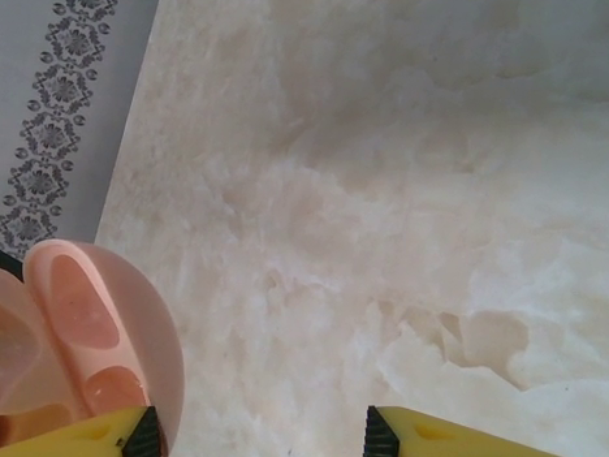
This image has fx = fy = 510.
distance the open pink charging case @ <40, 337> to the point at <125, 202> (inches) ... 19.4
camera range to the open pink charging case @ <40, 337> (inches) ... 3.6
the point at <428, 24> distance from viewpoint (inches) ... 10.9
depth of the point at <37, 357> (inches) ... 3.6
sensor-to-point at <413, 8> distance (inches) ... 11.3
